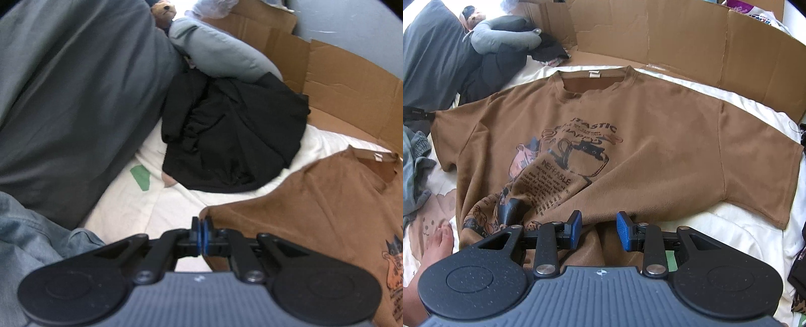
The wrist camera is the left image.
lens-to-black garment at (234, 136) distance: 28.5 centimetres.
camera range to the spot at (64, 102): 19.1 centimetres.
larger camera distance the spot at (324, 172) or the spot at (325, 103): The spot at (325, 103).
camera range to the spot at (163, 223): 25.3 centimetres.
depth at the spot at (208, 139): 29.1 centimetres.
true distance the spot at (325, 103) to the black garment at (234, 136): 38.8 centimetres.
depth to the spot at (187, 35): 26.7 centimetres.
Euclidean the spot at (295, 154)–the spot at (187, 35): 28.4 centimetres.
